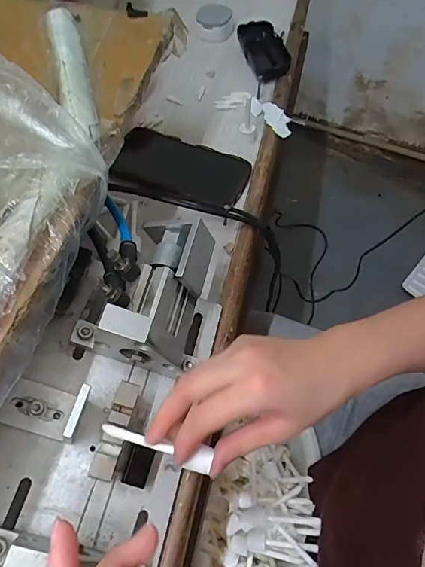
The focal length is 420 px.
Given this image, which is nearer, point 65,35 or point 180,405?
point 180,405

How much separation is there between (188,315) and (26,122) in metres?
0.19

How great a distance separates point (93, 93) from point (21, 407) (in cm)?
26.4

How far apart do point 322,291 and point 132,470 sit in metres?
1.08

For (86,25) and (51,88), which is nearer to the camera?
(51,88)

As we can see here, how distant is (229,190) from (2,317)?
31.6 cm

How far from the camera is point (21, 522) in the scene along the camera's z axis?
0.30m

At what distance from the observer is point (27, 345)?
27.0cm

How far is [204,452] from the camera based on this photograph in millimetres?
292

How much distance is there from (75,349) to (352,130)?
152.4cm

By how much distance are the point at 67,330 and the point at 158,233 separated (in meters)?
0.12

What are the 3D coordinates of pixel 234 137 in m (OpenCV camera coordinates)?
(0.028, -0.186, 0.541)

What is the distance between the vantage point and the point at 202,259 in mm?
367

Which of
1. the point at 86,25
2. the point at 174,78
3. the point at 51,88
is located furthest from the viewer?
the point at 174,78

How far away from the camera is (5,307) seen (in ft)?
0.85

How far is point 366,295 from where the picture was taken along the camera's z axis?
4.377ft

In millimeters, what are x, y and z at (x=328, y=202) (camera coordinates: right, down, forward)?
(401, -281, 1479)

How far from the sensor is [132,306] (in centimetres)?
32.6

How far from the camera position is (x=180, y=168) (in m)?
0.51

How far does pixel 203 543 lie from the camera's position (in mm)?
487

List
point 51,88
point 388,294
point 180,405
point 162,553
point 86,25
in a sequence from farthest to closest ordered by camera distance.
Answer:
point 388,294 > point 86,25 > point 51,88 > point 162,553 > point 180,405

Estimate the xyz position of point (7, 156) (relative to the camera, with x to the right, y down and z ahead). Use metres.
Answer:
(-0.137, -0.084, 0.281)

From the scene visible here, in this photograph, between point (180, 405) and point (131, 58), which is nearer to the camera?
point (180, 405)
